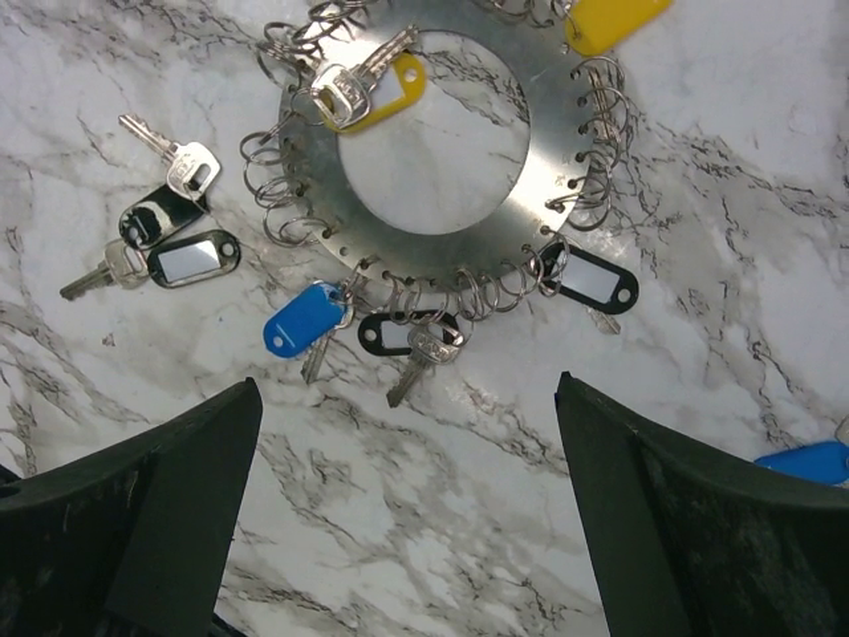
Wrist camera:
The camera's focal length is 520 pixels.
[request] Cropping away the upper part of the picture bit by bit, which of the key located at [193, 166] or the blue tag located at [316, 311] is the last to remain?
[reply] The blue tag.
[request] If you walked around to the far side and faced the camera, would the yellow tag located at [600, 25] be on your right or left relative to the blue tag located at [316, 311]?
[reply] Left.
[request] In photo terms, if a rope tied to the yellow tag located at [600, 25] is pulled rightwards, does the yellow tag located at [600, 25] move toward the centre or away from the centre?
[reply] Away from the centre.
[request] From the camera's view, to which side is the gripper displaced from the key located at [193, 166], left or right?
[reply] Right.
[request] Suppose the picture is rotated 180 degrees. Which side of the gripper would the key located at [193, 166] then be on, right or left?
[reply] Right.
